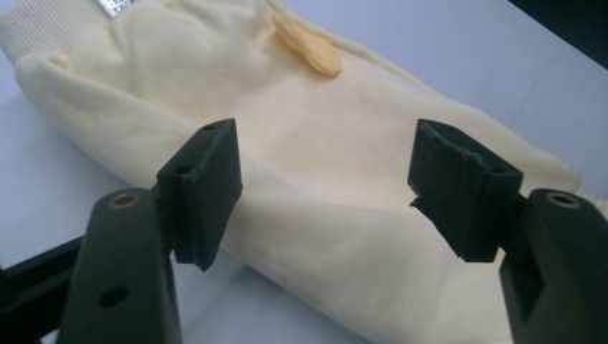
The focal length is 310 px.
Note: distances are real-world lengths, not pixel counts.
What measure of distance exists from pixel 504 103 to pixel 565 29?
0.240m

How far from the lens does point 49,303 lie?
0.208ft

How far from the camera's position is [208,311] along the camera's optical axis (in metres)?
0.133

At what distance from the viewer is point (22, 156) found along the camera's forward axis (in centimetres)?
14.2

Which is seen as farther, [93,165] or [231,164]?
[93,165]

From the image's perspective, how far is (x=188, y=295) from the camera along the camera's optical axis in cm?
13.3

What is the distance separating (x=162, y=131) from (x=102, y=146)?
0.084 feet

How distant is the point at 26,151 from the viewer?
14.4 cm

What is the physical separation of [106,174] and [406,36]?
0.871ft

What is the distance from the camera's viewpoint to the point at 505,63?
31.1 cm

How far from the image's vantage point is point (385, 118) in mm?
204

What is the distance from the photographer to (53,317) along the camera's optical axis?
65 mm

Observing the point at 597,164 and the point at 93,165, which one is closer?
the point at 93,165

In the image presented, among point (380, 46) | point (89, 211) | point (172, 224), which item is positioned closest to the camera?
point (172, 224)

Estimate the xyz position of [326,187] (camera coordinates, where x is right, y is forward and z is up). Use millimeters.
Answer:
(12, 176, -8)

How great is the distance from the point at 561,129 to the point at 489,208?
10.98 inches

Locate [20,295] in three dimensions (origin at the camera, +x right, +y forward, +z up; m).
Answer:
(-0.056, 0.061, -0.025)

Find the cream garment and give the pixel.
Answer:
(301,144)
